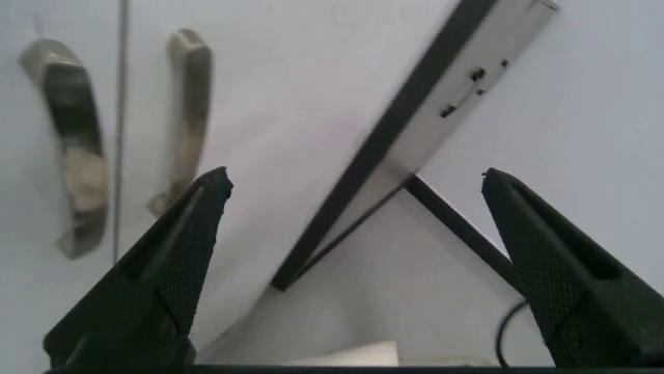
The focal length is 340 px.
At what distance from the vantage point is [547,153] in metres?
0.988

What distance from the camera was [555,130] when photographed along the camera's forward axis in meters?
0.940

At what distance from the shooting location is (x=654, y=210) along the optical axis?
0.866 m

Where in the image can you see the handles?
(187, 114)

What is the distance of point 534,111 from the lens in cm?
94.2
